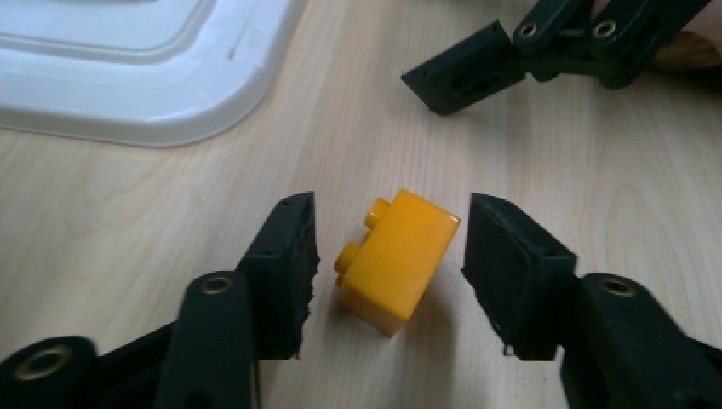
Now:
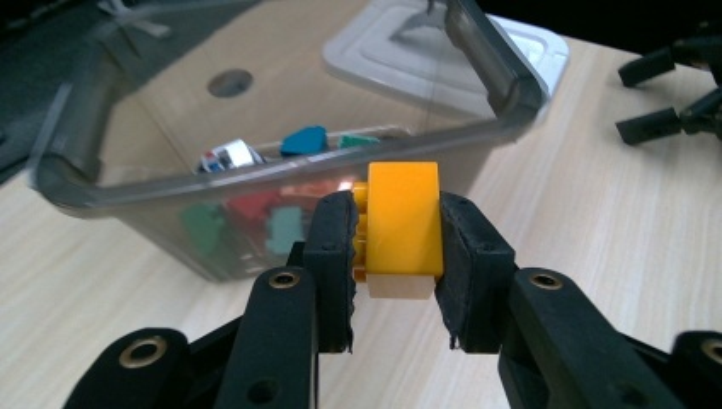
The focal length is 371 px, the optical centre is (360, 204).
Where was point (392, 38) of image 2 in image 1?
out of view
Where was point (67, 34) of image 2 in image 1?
out of view
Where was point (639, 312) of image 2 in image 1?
out of view
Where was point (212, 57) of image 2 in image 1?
out of view
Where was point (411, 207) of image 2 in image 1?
moved
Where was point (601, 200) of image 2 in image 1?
hidden
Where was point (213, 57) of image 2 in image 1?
out of view
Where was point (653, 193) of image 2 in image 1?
hidden
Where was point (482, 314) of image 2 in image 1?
on the gripper
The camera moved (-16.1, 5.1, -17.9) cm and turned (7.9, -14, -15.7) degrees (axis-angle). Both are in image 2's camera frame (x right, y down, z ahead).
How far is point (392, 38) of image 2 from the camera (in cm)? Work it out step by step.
In image 1: out of view, so can't triangulate
Estimated depth ≈ 28.6 cm
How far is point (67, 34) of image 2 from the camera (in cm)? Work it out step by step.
In image 1: out of view, so can't triangulate
Estimated depth ≈ 167.7 cm
